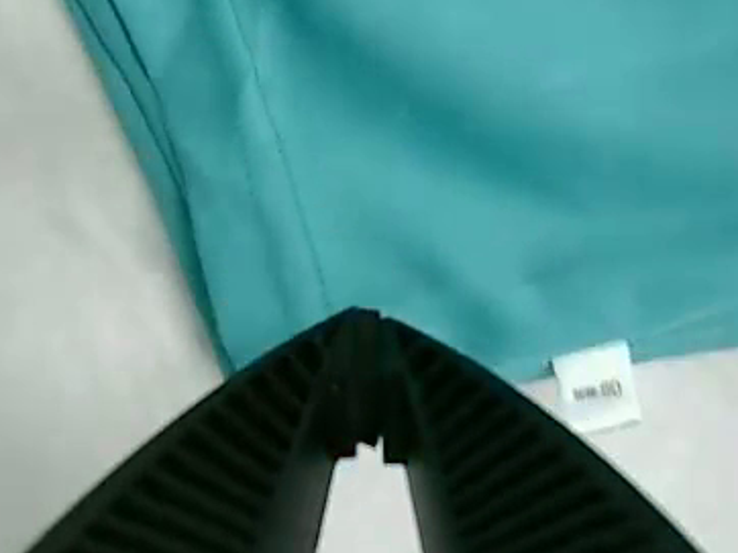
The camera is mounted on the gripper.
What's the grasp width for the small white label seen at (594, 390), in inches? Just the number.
0.6
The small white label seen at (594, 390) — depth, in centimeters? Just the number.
18.1
